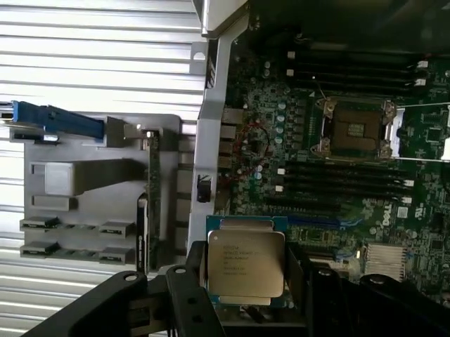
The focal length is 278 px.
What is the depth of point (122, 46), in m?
0.36
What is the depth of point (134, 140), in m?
0.37
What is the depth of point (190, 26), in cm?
35.4
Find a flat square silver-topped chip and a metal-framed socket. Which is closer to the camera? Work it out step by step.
Flat square silver-topped chip: at (246, 265), depth ≈ 14.1 cm
Metal-framed socket: at (355, 129), depth ≈ 33.5 cm
Comparison: 14.1 < 33.5
Closer: flat square silver-topped chip
